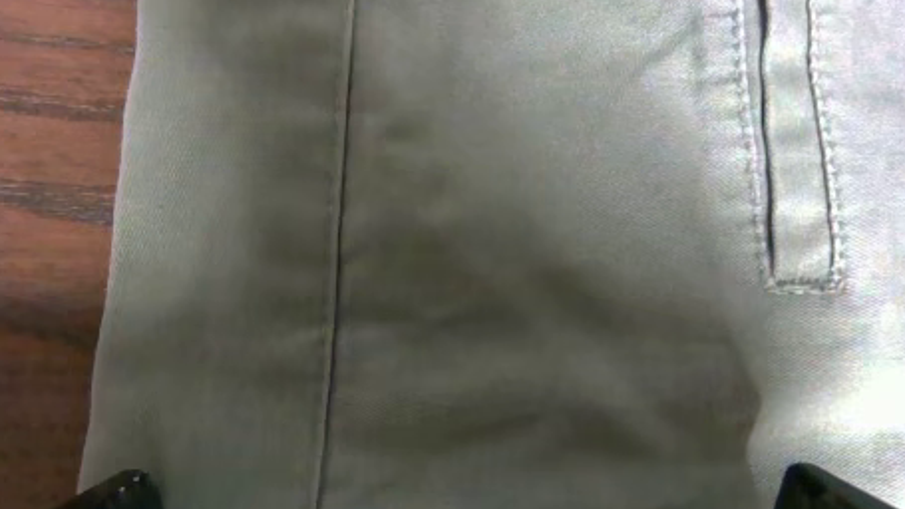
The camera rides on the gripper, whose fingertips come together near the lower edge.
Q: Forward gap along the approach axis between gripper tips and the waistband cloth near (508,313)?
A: 27 mm
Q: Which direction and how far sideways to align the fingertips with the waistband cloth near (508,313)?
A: 10 mm to the right
